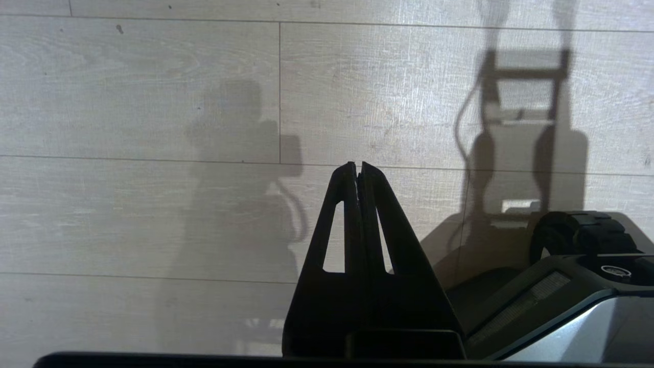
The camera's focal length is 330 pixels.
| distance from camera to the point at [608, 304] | 27.1 cm |
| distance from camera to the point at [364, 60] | 46.0 cm |
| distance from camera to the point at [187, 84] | 47.2 cm |
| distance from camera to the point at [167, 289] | 55.2 cm |
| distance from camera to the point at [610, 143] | 48.2 cm |
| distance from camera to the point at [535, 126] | 47.9 cm |
